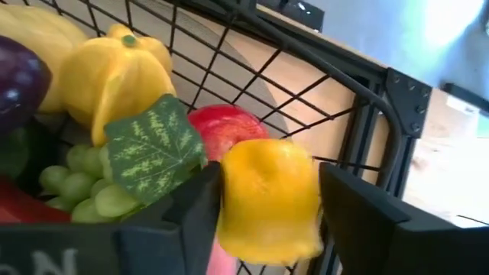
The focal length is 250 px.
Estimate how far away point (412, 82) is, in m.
0.251
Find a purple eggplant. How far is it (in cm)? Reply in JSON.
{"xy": [26, 75], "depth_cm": 10.4}
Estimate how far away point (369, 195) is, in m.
0.073
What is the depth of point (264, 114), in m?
0.252
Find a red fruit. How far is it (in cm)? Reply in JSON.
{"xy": [226, 125], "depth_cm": 16.1}
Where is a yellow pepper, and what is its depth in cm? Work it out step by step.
Pixel: (267, 224)
Edges: (223, 201), (319, 201)
Size in pixels = 319 - 223 = 96 px
Physical size ~ 3.9 cm
Depth = focal length * physical size / size in pixels = 250 * 3.9 / 96 = 10.2 cm
